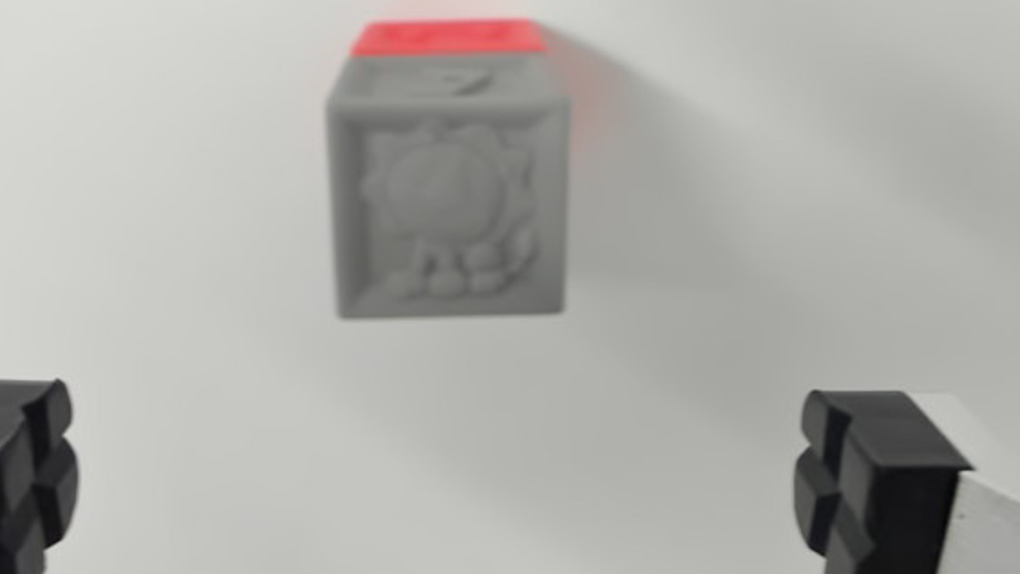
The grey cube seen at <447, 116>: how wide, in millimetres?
54

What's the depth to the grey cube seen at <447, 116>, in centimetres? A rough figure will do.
21

